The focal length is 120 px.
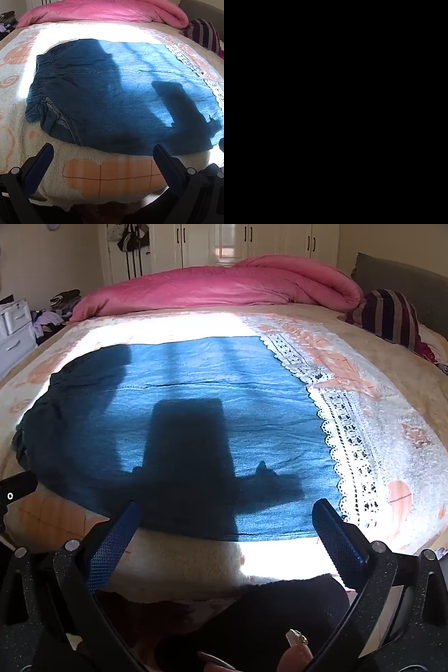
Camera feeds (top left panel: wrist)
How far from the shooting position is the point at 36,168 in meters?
0.069

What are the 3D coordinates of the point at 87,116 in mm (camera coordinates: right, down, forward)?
(-34, 6, 164)

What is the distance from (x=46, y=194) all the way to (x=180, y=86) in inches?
13.19

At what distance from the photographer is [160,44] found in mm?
420

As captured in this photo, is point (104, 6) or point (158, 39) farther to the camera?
point (104, 6)

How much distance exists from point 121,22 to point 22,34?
2.051ft

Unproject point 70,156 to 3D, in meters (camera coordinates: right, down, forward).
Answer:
(-0.056, 0.062, 0.154)

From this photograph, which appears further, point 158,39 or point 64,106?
point 158,39

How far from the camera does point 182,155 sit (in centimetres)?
16.9

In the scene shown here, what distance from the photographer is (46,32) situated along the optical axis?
446 millimetres

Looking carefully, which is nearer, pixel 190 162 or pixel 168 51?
pixel 190 162

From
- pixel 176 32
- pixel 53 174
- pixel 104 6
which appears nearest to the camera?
pixel 53 174

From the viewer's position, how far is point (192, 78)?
29.0cm

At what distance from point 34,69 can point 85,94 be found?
17.9 cm

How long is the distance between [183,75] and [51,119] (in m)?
0.339

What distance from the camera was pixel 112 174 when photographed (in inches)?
5.88

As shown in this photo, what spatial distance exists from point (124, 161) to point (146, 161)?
0.033 meters

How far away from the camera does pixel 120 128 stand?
0.175 meters

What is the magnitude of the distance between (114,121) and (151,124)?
61 mm

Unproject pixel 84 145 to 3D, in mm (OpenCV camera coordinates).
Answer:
(-35, 43, 152)

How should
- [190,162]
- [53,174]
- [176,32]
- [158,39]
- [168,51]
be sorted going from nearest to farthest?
[53,174] → [190,162] → [168,51] → [158,39] → [176,32]

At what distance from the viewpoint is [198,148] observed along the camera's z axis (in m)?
0.173

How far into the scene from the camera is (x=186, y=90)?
25.2cm
